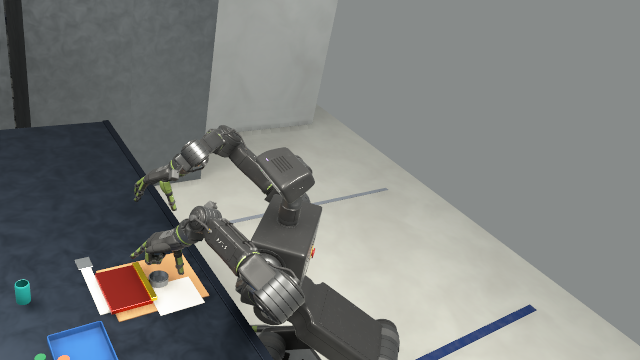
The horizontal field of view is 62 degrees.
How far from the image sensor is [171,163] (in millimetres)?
1555

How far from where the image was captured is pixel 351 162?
4108 mm

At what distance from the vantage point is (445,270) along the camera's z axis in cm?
315.5

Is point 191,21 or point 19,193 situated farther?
point 191,21

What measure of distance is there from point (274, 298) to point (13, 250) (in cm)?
81.3

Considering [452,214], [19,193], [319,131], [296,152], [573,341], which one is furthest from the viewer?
[319,131]

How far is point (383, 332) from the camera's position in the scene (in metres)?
1.84

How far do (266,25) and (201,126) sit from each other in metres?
1.01

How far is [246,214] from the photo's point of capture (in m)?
3.24

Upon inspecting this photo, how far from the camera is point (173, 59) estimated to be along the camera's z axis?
115.93 inches

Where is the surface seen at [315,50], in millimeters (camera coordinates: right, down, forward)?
(-35, -1014, 4187)

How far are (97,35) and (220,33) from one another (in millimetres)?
1120

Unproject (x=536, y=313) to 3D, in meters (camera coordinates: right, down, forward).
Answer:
(1.205, 0.743, 2.979)

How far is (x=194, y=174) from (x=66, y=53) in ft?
3.60

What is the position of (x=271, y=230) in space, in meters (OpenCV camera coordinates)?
(-0.141, 0.147, 1.561)

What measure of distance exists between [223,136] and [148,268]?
19.77 inches

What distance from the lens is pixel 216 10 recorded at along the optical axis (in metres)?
2.94

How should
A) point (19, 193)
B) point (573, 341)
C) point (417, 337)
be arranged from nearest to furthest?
point (19, 193)
point (417, 337)
point (573, 341)

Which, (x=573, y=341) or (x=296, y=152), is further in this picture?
(x=296, y=152)

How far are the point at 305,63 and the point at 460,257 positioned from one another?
1.92 m

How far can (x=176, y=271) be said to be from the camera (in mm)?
1500

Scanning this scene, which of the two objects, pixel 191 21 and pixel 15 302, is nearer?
pixel 15 302

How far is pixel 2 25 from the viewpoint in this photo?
239.6cm
